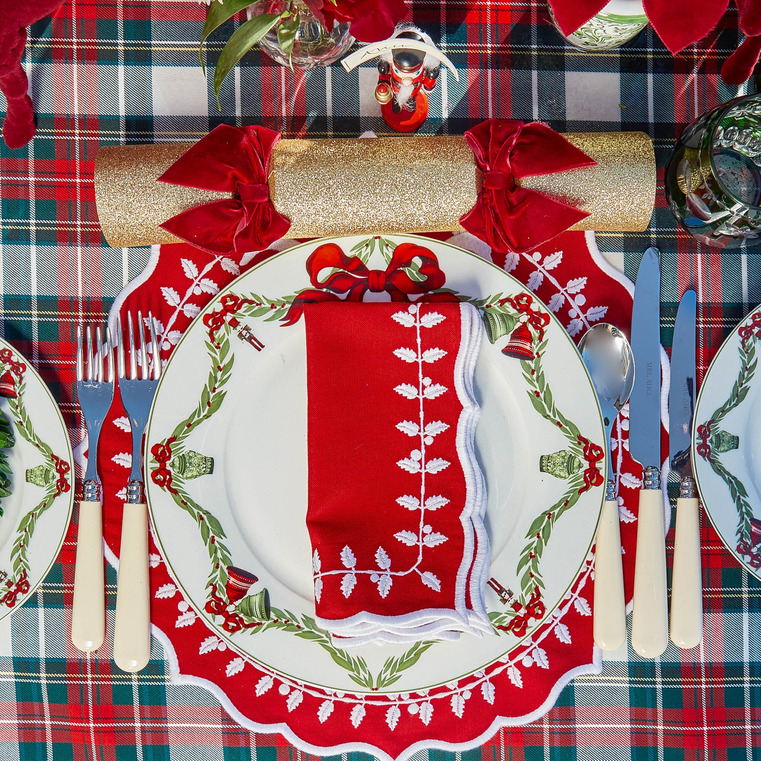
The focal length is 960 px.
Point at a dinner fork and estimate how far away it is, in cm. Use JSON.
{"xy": [134, 507], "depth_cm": 57.0}
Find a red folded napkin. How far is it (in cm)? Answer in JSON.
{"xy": [395, 472], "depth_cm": 55.9}
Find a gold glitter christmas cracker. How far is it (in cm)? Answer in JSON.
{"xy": [376, 185], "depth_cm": 54.7}
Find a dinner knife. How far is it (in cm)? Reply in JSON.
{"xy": [650, 460], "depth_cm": 57.6}
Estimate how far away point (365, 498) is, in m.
0.56
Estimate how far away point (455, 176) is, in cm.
54.6
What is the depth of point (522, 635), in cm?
57.1
